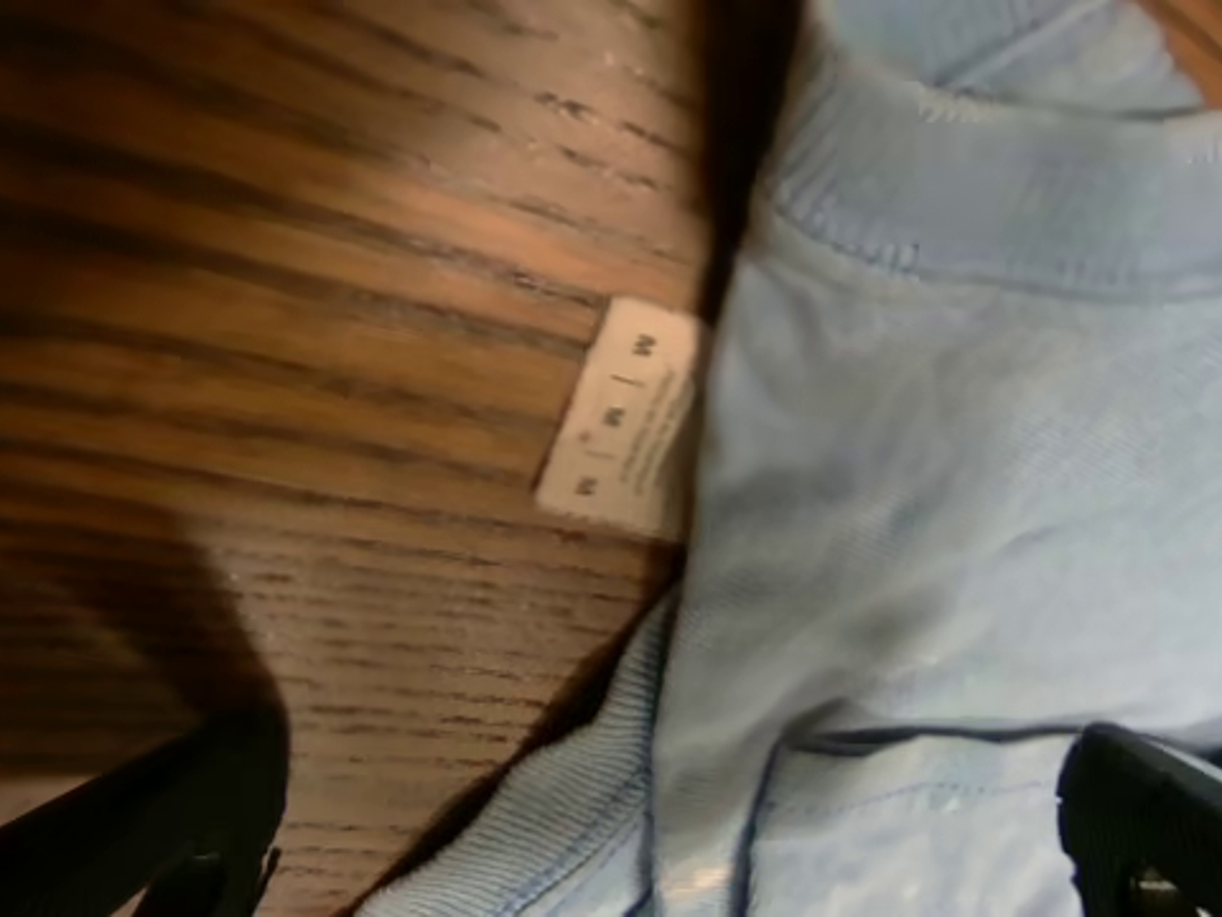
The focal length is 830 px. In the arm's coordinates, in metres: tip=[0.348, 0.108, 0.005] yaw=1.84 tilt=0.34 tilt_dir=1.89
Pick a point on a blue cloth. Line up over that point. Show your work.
Blue cloth: at (1090, 475)
Going straight down, the gripper lands at: (631, 672)
Error right in the image ≈ 0.061 m
Error up in the image ≈ 0.025 m
Image right, in the arm's axes = (cos(yaw), sin(yaw)) = (cos(1.84), sin(1.84)) = (-0.266, 0.964)
Image up, in the arm's axes = (-sin(yaw), cos(yaw)) = (-0.964, -0.266)
Move = error right * image right + error up * image up = 0.061 * (-0.266, 0.964) + 0.025 * (-0.964, -0.266) = (-0.040, 0.052) m
Target = tip + move = (0.348, 0.108) + (-0.040, 0.052) = (0.308, 0.160) m
Length of the move = sqrt((-0.040)^2 + 0.052^2) = 0.066 m
Lined up before the move (within 0.02 m)? 0.066 >= 0.02, so no
